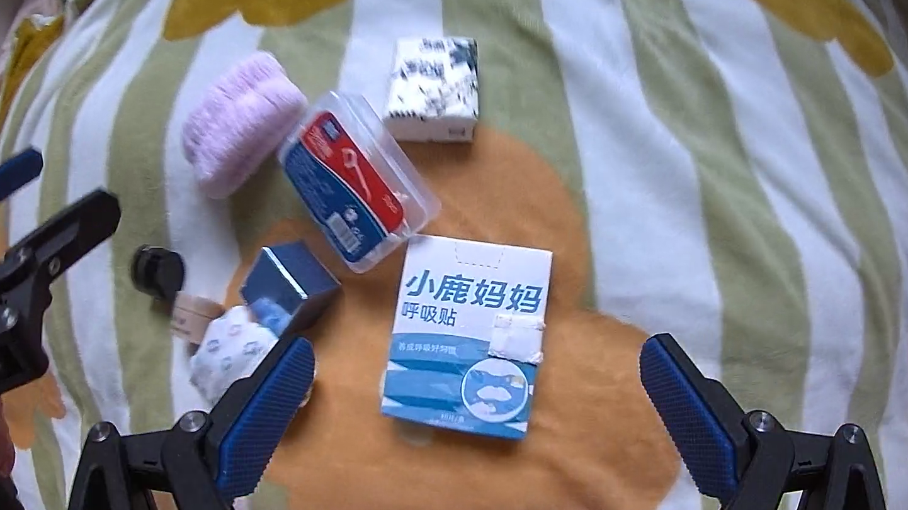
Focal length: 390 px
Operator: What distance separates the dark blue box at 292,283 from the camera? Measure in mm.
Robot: The camera is 173 mm from the dark blue box at 292,283.
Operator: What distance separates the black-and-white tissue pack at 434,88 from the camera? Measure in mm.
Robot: The camera is 200 mm from the black-and-white tissue pack at 434,88.
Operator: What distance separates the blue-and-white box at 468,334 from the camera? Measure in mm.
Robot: The camera is 167 mm from the blue-and-white box at 468,334.
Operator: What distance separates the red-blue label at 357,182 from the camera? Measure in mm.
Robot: The camera is 173 mm from the red-blue label at 357,182.
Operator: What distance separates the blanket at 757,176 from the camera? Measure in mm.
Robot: The camera is 203 mm from the blanket at 757,176.
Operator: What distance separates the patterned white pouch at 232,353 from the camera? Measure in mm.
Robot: The camera is 160 mm from the patterned white pouch at 232,353.
